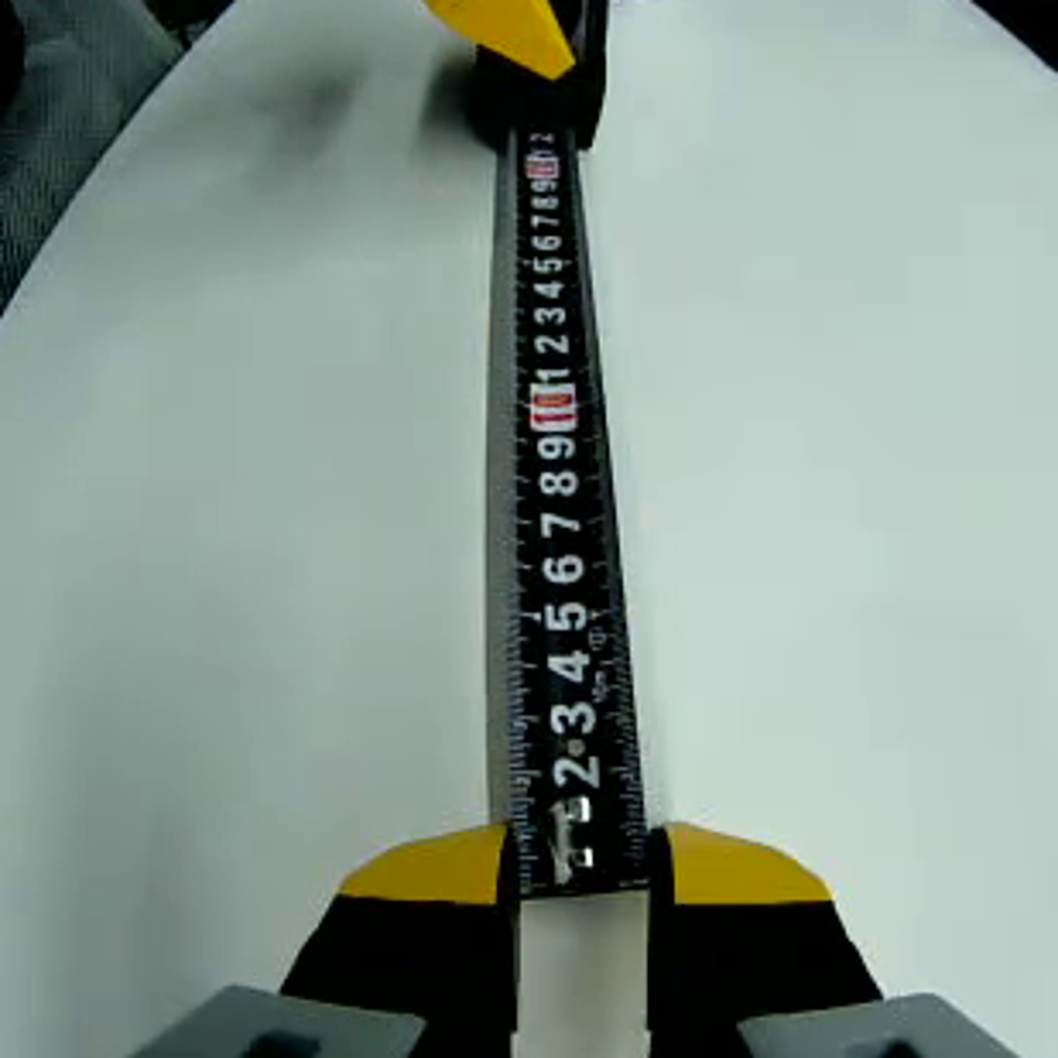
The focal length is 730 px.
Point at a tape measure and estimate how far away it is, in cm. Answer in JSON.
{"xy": [573, 806], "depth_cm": 11.1}
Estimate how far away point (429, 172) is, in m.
0.234
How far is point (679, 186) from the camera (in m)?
0.234
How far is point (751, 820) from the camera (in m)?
0.131
